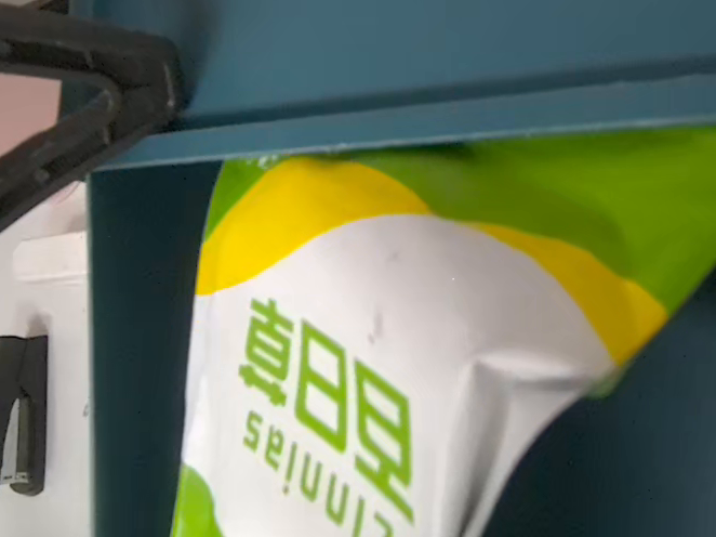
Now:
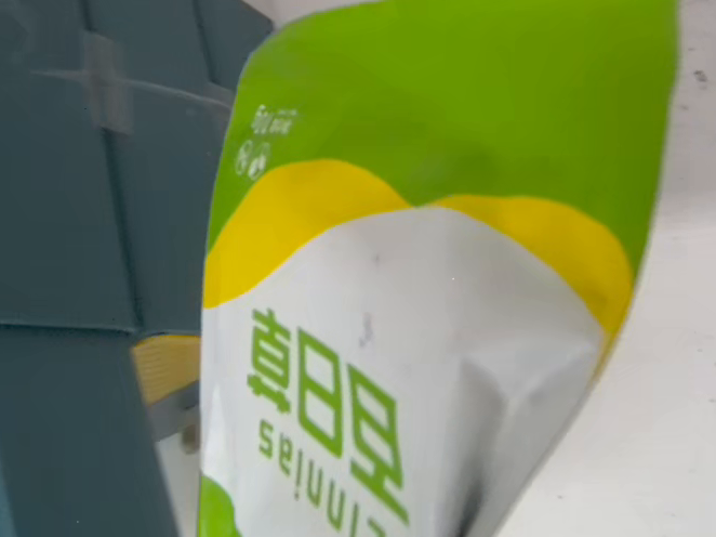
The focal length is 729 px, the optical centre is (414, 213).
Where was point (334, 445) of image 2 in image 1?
moved
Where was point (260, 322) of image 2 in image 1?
moved
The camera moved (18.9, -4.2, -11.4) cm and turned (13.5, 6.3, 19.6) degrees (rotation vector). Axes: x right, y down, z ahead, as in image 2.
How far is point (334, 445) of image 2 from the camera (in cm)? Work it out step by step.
Same point in image 1: it moved, so can't triangulate
Depth by eye ≈ 11.7 cm
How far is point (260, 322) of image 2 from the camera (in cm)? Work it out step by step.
Same point in image 1: it moved, so can't triangulate
Depth by eye ≈ 13.2 cm
